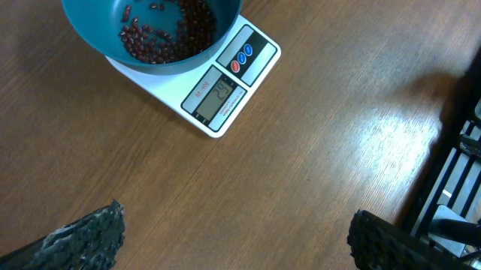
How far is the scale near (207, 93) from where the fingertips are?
about 9.0 in
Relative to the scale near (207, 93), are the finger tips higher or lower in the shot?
lower
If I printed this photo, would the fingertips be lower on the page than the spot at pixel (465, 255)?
no
